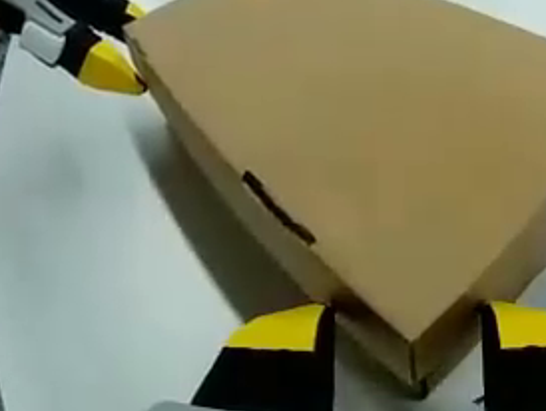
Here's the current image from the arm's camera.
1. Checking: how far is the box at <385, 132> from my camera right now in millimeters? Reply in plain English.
The depth is 142 mm.
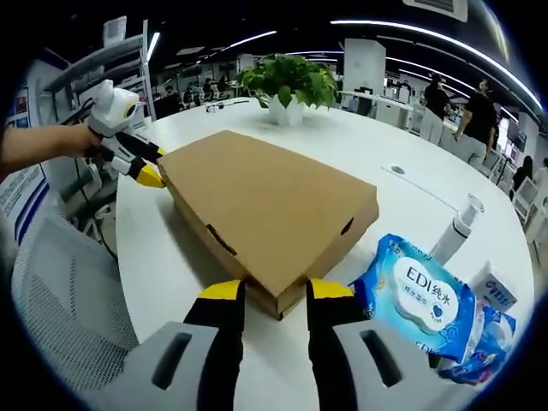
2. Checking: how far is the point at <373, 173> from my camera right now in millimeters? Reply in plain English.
The depth is 370 mm.
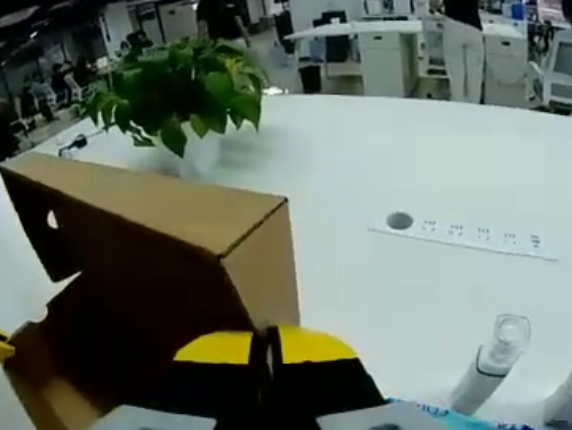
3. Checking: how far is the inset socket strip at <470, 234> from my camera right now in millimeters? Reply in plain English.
The depth is 418 mm.
